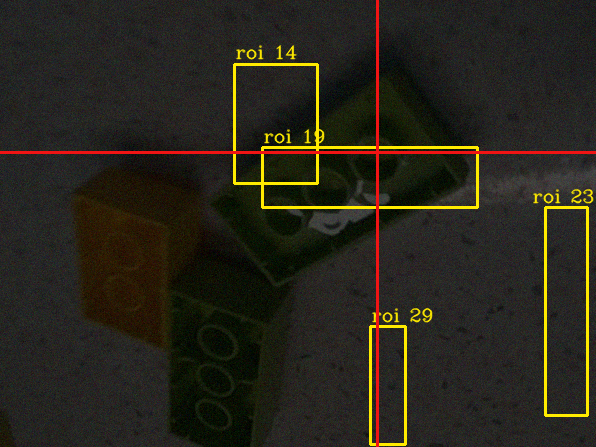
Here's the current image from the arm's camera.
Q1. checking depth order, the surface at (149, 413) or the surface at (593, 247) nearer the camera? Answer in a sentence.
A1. I'd say the surface at (593, 247).

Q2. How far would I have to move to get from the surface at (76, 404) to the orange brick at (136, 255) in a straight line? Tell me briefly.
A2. Estimated: 118mm.

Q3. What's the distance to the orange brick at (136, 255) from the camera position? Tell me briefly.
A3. Roughly 192mm.

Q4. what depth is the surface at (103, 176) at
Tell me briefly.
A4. Maybe 193mm.

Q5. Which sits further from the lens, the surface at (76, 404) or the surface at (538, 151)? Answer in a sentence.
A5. The surface at (76, 404) is further.

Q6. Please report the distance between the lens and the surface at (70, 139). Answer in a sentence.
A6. The depth is 205mm.

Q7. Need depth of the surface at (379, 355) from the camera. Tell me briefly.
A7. Roughly 201mm.

